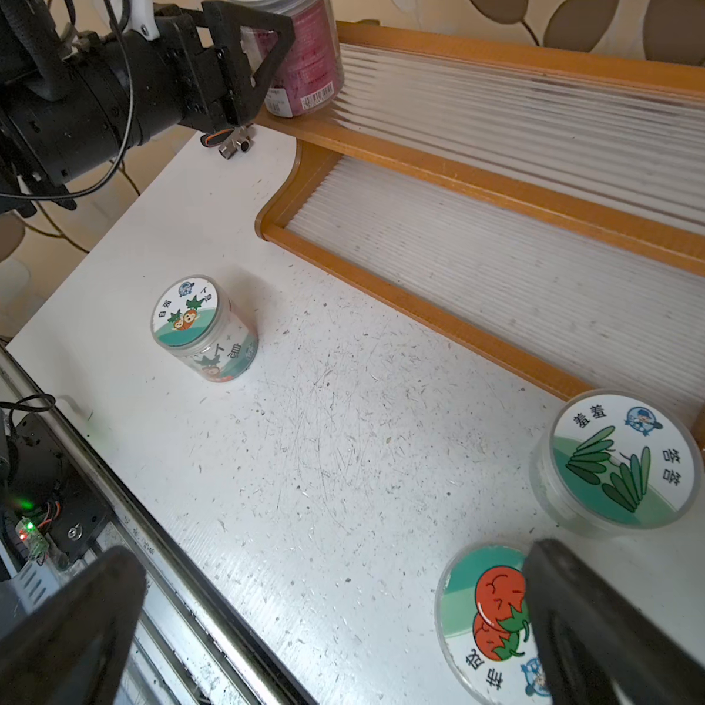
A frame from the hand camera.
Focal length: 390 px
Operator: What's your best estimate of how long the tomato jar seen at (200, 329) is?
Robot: 5 in
